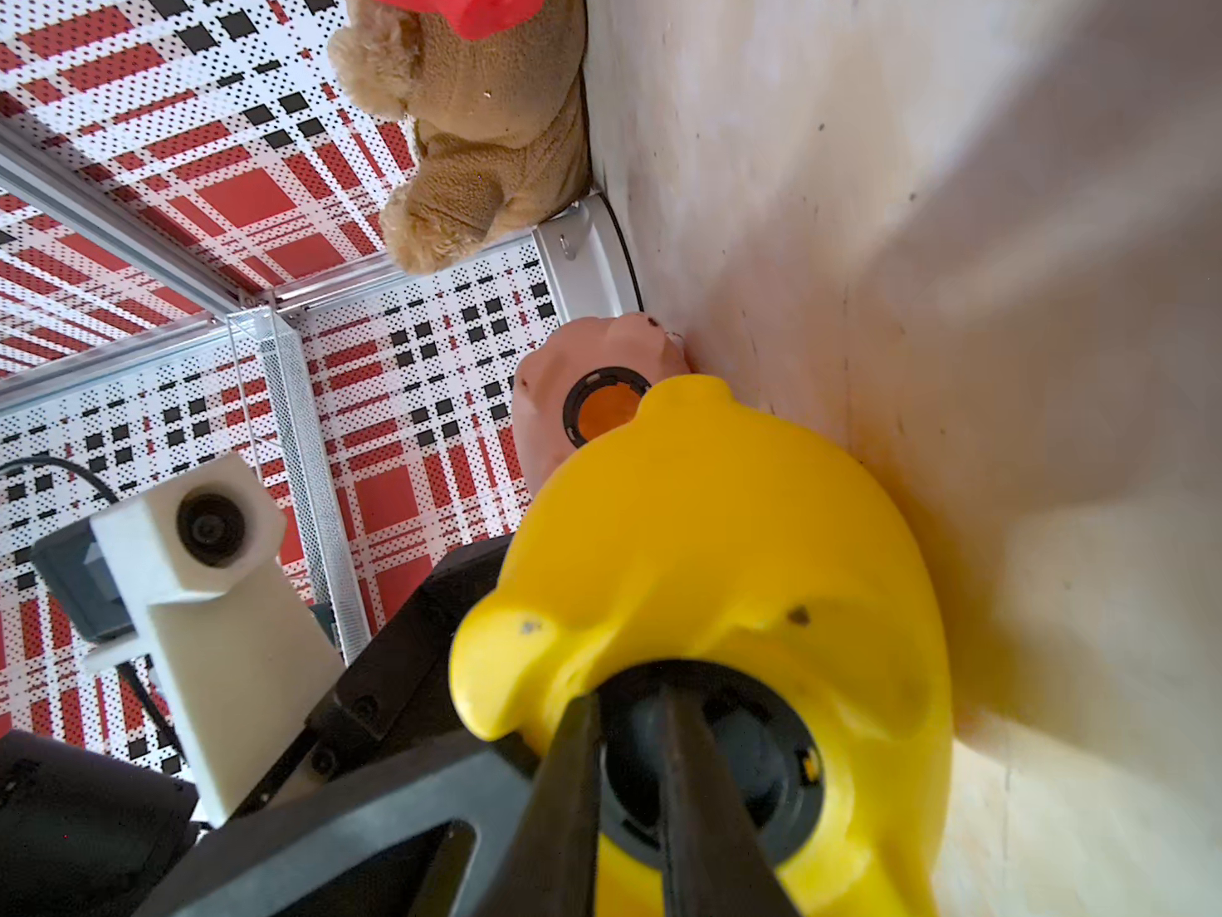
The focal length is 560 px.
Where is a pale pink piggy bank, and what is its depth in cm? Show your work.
Position in the image: (584, 379)
Opposite edges: (513, 436), (658, 323)
Size in pixels = sqrt((658 - 513)**2 + (436 - 323)**2) = 184 px
Actual size ~ 8.5 cm
Depth = focal length * actual size / size in pixels = 560 * 8.5 / 184 = 25.9 cm
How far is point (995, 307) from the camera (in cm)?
8.5
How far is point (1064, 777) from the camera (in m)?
0.10
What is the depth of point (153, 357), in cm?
75.5
